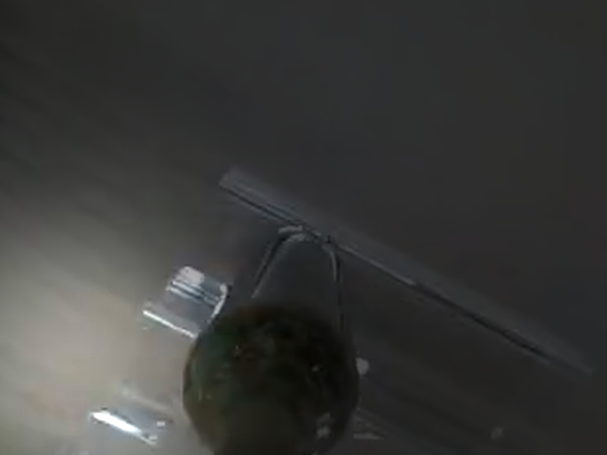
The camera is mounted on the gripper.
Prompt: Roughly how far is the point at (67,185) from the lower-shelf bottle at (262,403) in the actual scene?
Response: 32.2 centimetres

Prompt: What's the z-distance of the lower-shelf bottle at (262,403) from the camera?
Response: 25.6 centimetres

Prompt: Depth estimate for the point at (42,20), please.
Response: 52.0 centimetres

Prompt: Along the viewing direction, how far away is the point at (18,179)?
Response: 53.0 centimetres

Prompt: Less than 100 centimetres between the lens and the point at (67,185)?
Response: yes

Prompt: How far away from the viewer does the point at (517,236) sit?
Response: 52.8 centimetres

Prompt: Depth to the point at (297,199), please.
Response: 52.8 centimetres

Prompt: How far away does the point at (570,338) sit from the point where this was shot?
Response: 53.4 centimetres

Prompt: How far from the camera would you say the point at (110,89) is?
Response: 52.4 centimetres

